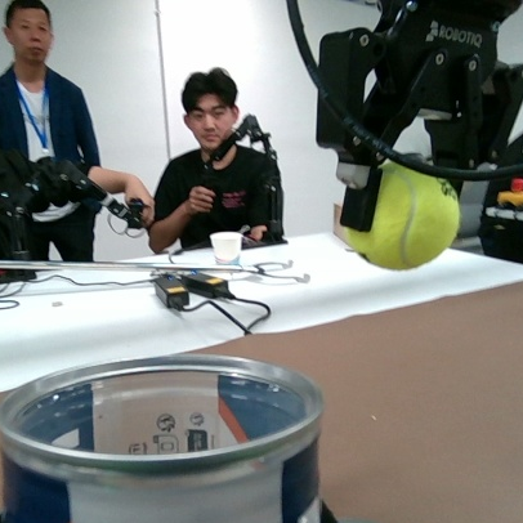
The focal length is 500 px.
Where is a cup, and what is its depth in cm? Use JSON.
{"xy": [226, 244], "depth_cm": 117.3}
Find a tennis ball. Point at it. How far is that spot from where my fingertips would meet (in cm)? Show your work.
Where the fingertips would meet: pixel (177, 503), depth ≈ 16.4 cm
Tennis ball: pixel (415, 226), depth ≈ 30.9 cm
Ahead = object depth - fingertip depth = 30.9 - 16.4 = 14.5 cm
Right of the fingertips ≈ 13.9 cm
Down from the fingertips ≈ -11.7 cm
Total distance = √(ahead² + right² + down²) = √(14.5² + 13.9² + (-11.7)²) = 23.2 cm
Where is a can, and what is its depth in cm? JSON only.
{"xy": [162, 473], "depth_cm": 8.2}
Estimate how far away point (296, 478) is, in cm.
9.5
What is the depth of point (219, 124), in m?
1.58
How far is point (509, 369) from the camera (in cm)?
61.2
